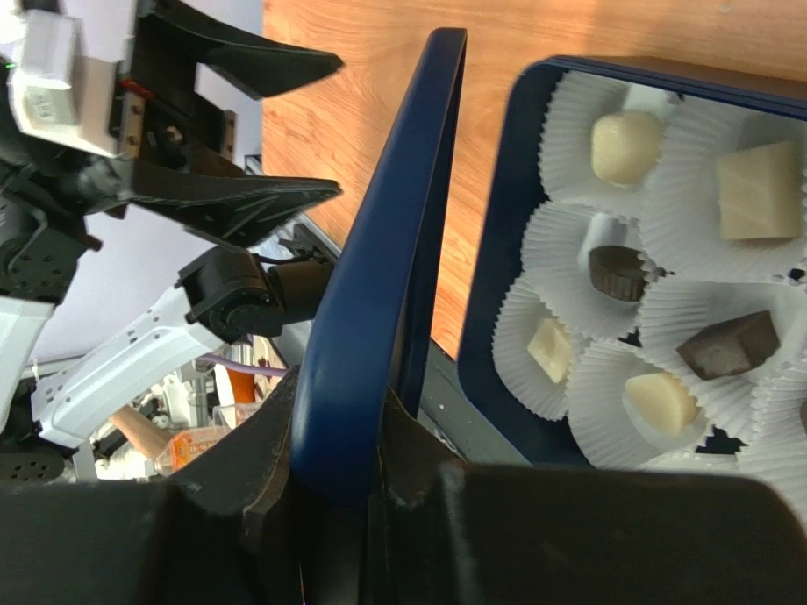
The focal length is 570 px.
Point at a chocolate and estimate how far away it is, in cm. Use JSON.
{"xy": [735, 345], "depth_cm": 21.4}
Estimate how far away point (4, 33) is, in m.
0.279
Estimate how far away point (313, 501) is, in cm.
8.5
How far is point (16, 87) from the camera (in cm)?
27.5
